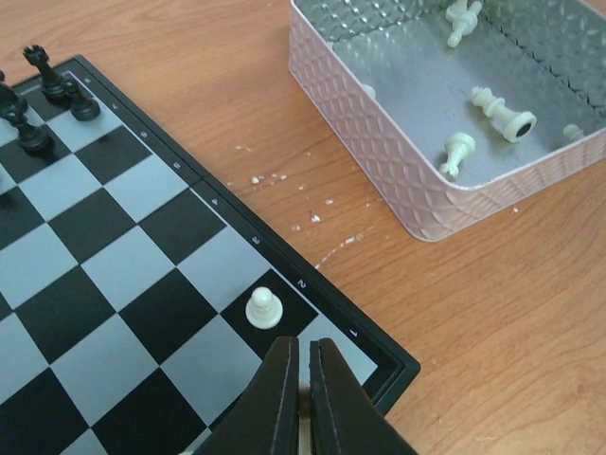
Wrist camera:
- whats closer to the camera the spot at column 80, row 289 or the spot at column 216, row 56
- the spot at column 80, row 289
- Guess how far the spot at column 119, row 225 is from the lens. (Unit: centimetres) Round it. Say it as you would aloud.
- eighteen centimetres
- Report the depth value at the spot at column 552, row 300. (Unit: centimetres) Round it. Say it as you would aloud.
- nineteen centimetres
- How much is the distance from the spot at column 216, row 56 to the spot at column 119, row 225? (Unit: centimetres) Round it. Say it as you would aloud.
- sixteen centimetres
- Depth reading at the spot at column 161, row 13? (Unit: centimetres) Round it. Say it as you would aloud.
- thirty centimetres
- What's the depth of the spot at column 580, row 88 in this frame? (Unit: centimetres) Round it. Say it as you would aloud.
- twenty-five centimetres
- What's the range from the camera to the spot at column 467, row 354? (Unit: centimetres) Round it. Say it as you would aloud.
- seventeen centimetres
